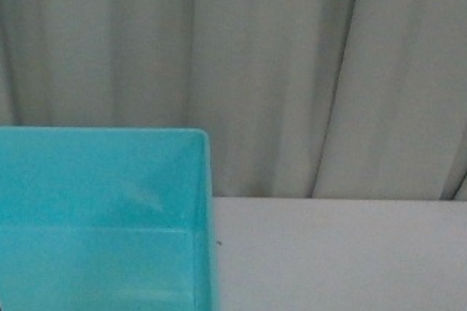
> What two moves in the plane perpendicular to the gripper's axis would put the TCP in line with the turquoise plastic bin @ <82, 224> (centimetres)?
left 9.2 cm / down 23.7 cm
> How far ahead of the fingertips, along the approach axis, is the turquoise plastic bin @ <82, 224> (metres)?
0.361 m
